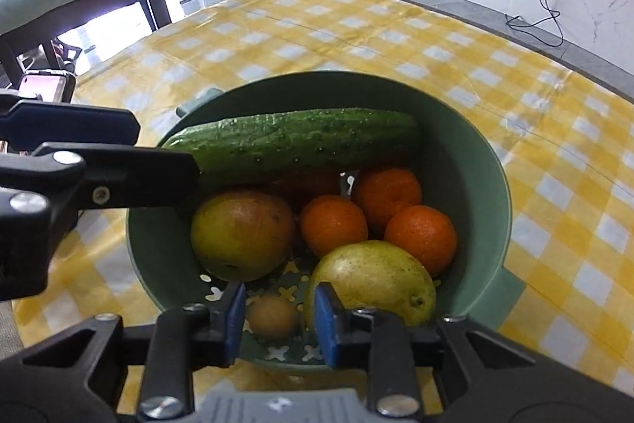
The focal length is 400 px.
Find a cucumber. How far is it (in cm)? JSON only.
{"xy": [298, 143], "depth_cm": 21.5}
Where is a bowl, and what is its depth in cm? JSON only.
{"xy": [495, 177], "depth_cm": 18.9}
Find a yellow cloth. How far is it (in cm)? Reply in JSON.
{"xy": [609, 210], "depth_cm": 24.9}
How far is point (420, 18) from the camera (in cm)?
48.2
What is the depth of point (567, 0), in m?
1.102
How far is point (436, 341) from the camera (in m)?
0.085
